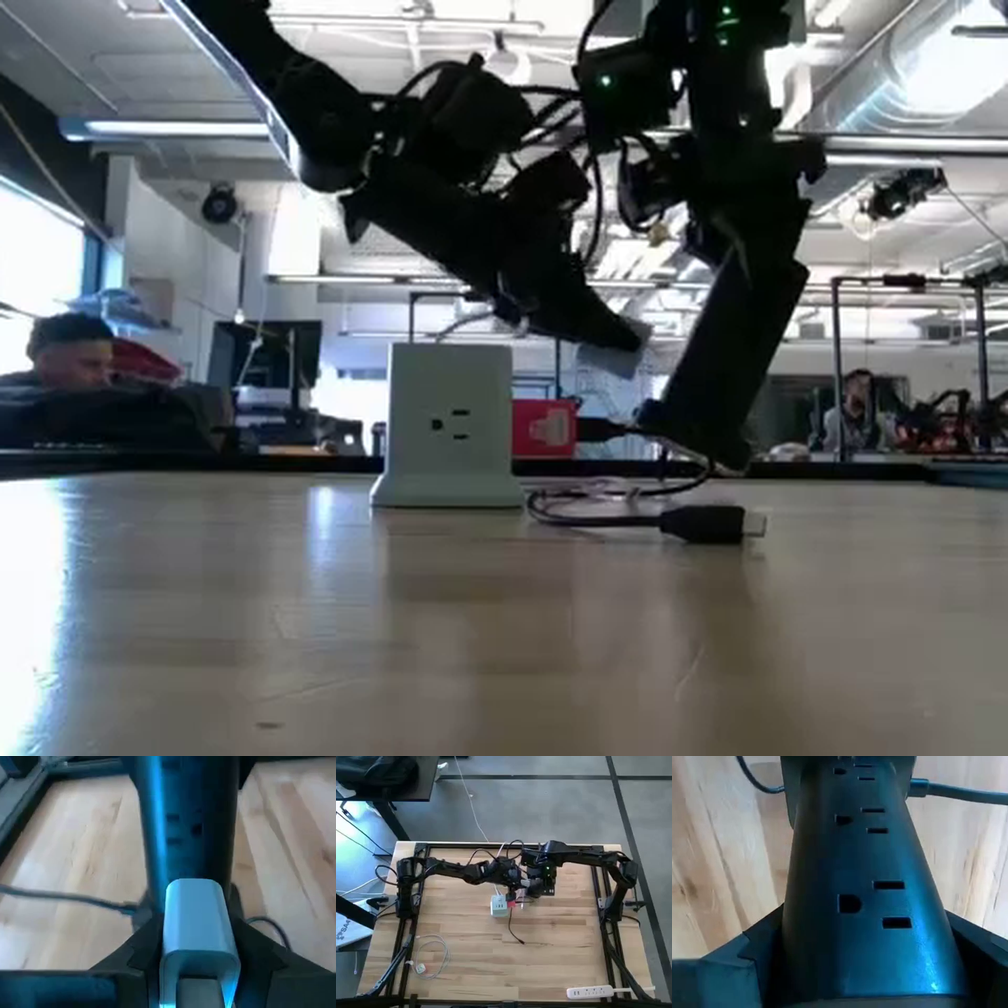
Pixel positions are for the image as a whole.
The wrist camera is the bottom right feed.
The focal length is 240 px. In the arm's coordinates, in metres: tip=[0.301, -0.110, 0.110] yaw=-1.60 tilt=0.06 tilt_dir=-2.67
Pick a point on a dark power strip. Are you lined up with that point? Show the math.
Dark power strip: at (859, 888)
Going straight down, the gripper lands at: (850, 841)
Error right in the picture ≈ -0.006 m, after correcting for the viewing angle (in raw pixels, the point is right of the landing spot)
Error up in the picture ≈ 0.028 m, after correcting for the viewing angle (in raw pixels, the point is below the landing spot)
Picture right, in the arm's axes = (cos(yaw), sin(yaw)) = (cos(-1.60), sin(-1.60)) = (-0.029, -1.000)
Picture up, in the arm's axes = (-sin(yaw), cos(yaw)) = (1.000, -0.029)
Move = error right · picture right + error up · picture up = -0.006 · (-0.029, -1.000) + 0.028 · (1.000, -0.029) = (0.028, 0.005) m
Goal = tip + move = (0.301, -0.110) + (0.028, 0.005) = (0.329, -0.105) m
Length of the move = √(0.028² + 0.005²) = 0.028 m
Lined up (within 0.02 m)? 0.028 ≥ 0.02, so no
